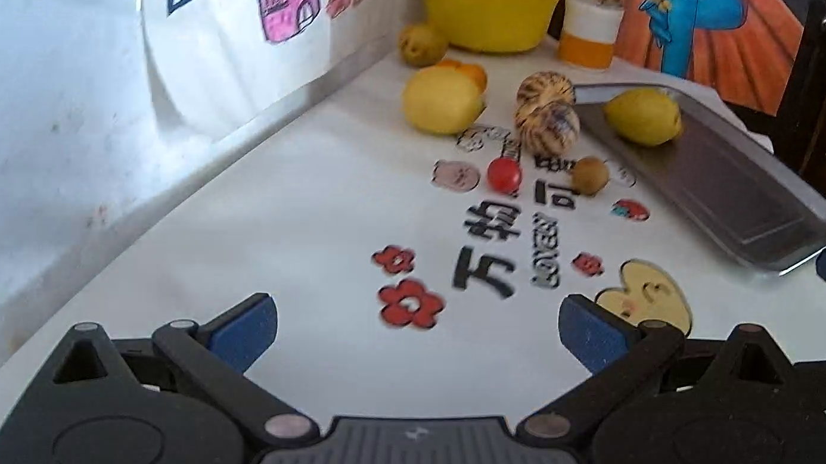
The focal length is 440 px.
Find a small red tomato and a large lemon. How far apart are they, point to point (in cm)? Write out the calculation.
Small red tomato: pixel (505, 174), depth ≈ 27.9 cm
Large lemon: pixel (442, 99), depth ≈ 32.3 cm
Gap in the image plane ≈ 6.8 cm
Depth gap = 32.3 - 27.9 = 4.4 cm
Straight-line distance = sqrt(gap in the image plane^2 + depth gap^2) = sqrt(6.8^2 + 4.4^2) = 8.1 cm
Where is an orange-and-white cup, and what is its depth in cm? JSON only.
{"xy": [591, 24], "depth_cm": 50.9}
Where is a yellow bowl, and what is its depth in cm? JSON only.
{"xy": [478, 18], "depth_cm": 50.3}
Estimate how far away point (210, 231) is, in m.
0.199
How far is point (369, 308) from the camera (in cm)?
19.1
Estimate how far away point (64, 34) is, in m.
0.128
